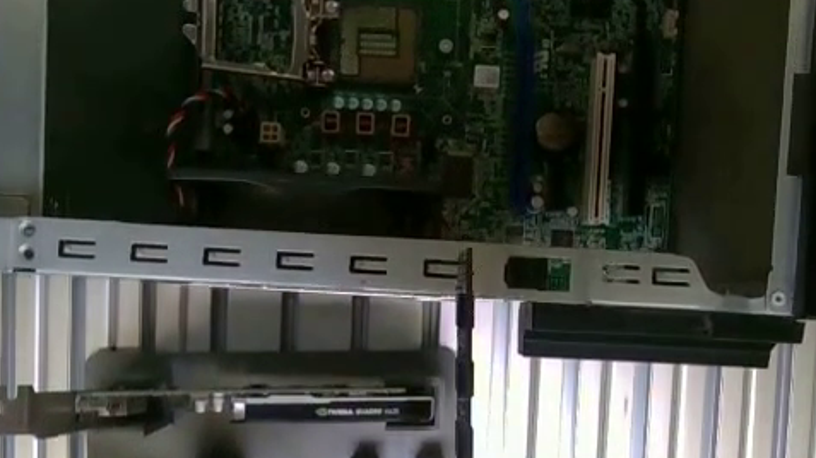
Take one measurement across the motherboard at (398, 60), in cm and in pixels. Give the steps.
Real size ≈ 24.5 cm
Endpoints: (198, 46), (675, 80)
Size in pixels = √((675 − 198)² + (80 − 46)²) = 478 px
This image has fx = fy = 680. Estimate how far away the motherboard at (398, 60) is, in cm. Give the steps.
Distance = focal length × real size / size in pixels = 680 × 24.5 / 478 = 34.9 cm
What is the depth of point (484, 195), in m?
0.358
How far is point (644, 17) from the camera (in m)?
0.351
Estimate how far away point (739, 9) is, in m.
0.262
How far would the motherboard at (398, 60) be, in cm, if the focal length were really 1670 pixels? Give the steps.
Distance = focal length × real size / size in pixels = 1670 × 24.5 / 478 = 85.6 cm
